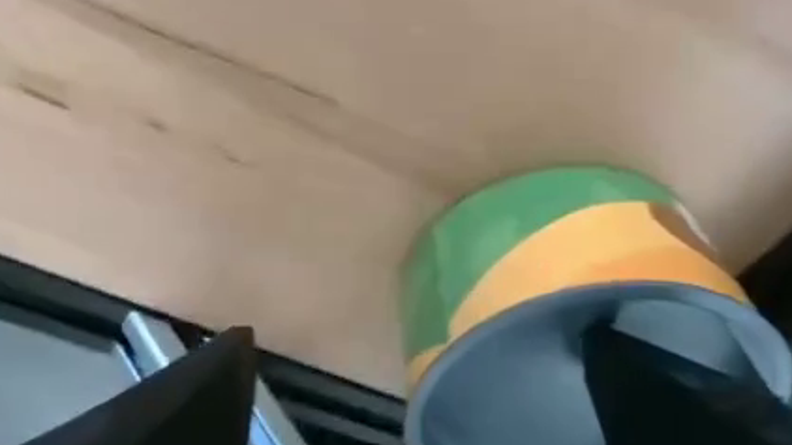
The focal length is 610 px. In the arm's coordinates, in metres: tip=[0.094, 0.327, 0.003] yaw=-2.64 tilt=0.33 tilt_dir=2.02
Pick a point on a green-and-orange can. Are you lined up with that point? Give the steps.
Green-and-orange can: at (569, 248)
Going straight down, the gripper lands at: (432, 348)
Error right in the image ≈ 0.017 m
Error up in the image ≈ 0.027 m
Image right, in the arm's axes = (cos(yaw), sin(yaw)) = (cos(-2.64), sin(-2.64)) = (-0.877, -0.481)
Image up, in the arm's axes = (-sin(yaw), cos(yaw)) = (0.481, -0.877)
Move = error right * image right + error up * image up = 0.017 * (-0.877, -0.481) + 0.027 * (0.481, -0.877) = (-0.002, -0.032) m
Goal = tip + move = (0.094, 0.327) + (-0.002, -0.032) = (0.092, 0.295) m
Length of the move = sqrt((-0.002)^2 + (-0.032)^2) = 0.032 m
Lined up (within 0.02 m)? 0.032 >= 0.02, so no
